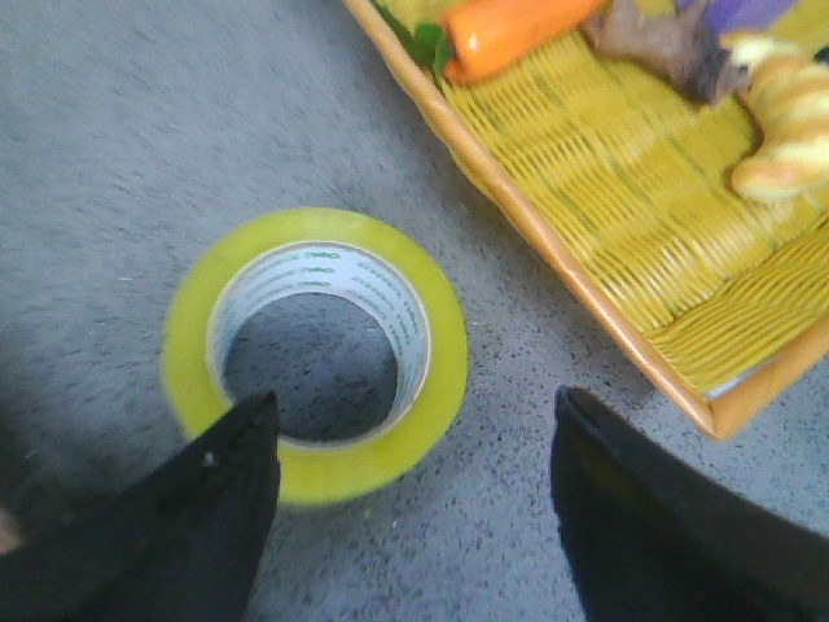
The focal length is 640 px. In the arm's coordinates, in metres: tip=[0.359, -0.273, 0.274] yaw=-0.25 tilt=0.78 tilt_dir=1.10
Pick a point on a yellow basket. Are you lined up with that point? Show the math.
Yellow basket: at (605, 169)
Going straight down, the gripper lands at: (333, 503)
Error right in the image ≈ 0.137 m
Error up in the image ≈ 0.175 m
Image right, in the arm's axes = (cos(yaw), sin(yaw)) = (cos(-0.25), sin(-0.25)) = (0.969, -0.247)
Image up, in the arm's axes = (-sin(yaw), cos(yaw)) = (0.247, 0.969)
Move = error right × image right + error up × image up = 0.137 × (0.969, -0.247) + 0.175 × (0.247, 0.969) = (0.176, 0.136) m
Target = tip + move = (0.359, -0.273) + (0.176, 0.136) = (0.535, -0.137) m
Distance to move = √(0.176² + 0.136²) = 0.222 m
Lined up (within 0.02 m)? 0.222 ≥ 0.02, so no
